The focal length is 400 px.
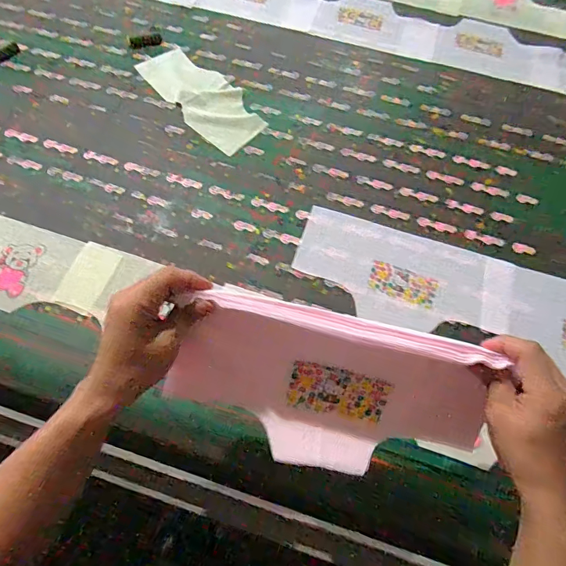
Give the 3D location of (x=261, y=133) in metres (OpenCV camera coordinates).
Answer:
(-0.039, -0.267, 0.710)

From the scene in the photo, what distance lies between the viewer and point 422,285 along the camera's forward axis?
59.5cm

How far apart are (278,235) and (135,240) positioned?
222mm

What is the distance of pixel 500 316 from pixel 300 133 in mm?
445

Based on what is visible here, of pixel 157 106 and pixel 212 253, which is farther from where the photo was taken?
pixel 157 106

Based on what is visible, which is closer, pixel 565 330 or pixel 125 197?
pixel 565 330

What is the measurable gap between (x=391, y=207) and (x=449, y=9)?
57.9cm

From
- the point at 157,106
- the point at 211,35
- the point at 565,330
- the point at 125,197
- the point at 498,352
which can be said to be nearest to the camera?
the point at 498,352

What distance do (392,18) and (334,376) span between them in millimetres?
808

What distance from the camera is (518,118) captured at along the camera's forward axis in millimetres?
747

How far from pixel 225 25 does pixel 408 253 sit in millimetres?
623

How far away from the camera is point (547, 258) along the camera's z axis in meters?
0.620

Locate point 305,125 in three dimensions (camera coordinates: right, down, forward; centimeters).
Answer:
(4.0, -28.3, 71.8)

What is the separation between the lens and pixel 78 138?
0.699 meters

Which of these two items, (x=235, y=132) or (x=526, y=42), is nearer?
(x=235, y=132)

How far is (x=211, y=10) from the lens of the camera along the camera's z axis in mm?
853

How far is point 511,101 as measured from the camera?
0.760 m

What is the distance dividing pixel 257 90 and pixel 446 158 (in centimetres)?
36.8

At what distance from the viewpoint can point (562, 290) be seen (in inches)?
23.45

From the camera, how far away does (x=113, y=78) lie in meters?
0.756

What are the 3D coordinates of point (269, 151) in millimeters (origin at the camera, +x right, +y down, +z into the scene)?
(-24, -229, 696)

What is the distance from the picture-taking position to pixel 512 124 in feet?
2.437

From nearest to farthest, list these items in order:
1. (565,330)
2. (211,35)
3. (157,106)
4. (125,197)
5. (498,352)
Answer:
1. (498,352)
2. (565,330)
3. (125,197)
4. (157,106)
5. (211,35)
